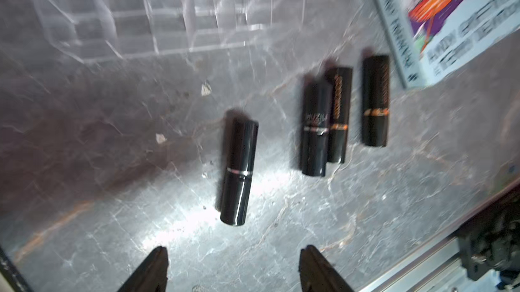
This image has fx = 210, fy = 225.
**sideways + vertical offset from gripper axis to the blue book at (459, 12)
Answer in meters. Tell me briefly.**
It's 0.213m right and 0.094m up in the gripper's frame.

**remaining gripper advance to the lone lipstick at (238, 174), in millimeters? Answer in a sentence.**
Measured along the approach axis, the fingertips are short of the lone lipstick at (238, 174) by 67mm.

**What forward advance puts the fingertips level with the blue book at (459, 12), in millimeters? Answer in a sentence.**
In the gripper's forward direction, the gap from the tips to the blue book at (459, 12) measures 166mm.

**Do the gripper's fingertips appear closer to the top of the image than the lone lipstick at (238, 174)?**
No.

